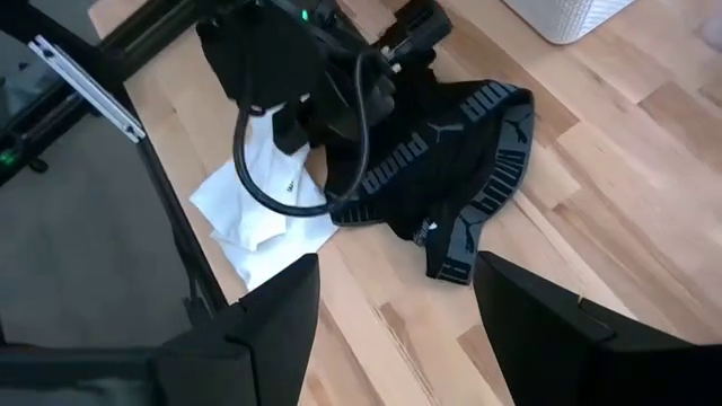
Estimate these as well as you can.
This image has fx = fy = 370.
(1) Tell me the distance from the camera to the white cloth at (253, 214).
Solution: 38.0 centimeters
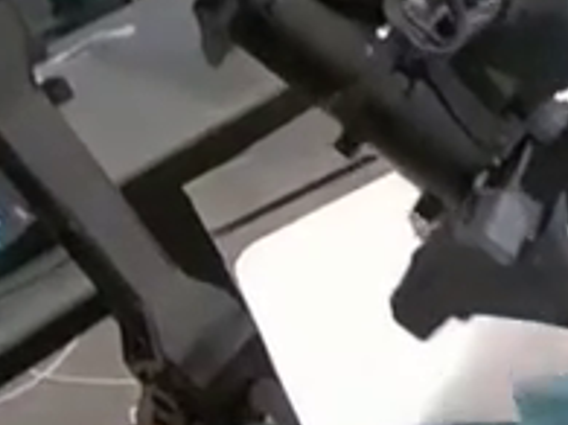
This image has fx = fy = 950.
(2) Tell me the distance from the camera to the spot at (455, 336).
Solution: 58.9 centimeters
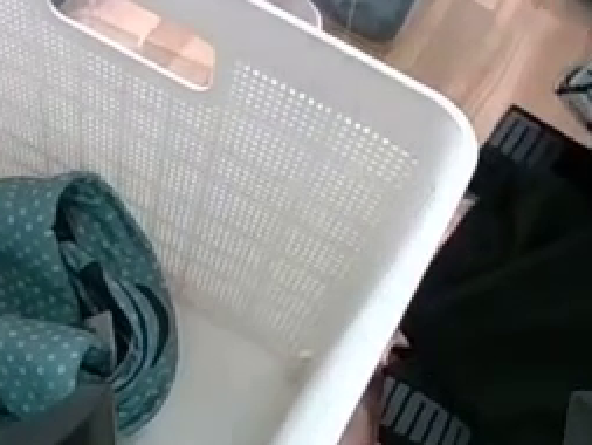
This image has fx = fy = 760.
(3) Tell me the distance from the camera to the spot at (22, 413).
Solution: 33.5 centimeters
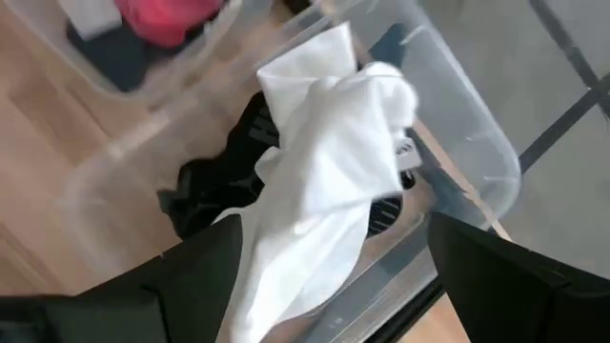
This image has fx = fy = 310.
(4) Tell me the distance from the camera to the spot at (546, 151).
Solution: 136.1 centimeters
